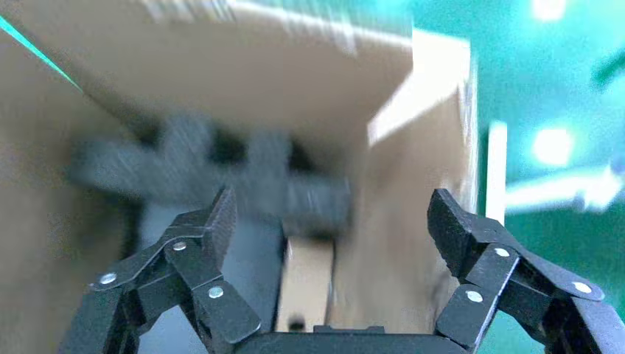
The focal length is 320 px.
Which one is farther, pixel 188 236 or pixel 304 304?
pixel 304 304

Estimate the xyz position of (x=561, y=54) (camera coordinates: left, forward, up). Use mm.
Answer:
(-304, 391, 155)

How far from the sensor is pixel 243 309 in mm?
79

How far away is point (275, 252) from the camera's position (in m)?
0.325

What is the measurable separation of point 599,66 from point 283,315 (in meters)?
0.476

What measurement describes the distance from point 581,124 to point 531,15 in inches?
5.76

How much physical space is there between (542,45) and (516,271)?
1.341 feet

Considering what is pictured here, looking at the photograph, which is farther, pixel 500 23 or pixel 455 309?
pixel 500 23

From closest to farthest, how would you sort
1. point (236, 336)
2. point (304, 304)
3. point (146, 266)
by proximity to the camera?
point (236, 336), point (146, 266), point (304, 304)

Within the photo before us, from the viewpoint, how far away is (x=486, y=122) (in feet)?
1.213

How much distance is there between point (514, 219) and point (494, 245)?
302mm

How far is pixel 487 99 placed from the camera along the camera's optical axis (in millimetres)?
373

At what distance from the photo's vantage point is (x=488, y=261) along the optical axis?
0.099 m

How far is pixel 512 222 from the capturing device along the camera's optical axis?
359 mm

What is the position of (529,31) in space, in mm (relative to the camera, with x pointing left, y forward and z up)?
(-264, 390, 183)

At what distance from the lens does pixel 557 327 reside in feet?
0.298

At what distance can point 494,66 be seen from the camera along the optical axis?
38.0cm

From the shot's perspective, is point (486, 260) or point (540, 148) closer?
point (486, 260)

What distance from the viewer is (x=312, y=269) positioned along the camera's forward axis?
31.8cm

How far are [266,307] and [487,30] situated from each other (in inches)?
15.96

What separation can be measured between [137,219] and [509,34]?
0.472 m

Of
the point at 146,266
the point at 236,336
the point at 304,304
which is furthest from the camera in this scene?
the point at 304,304

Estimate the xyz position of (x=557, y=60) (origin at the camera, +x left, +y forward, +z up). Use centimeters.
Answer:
(-29.7, 38.9, 14.7)
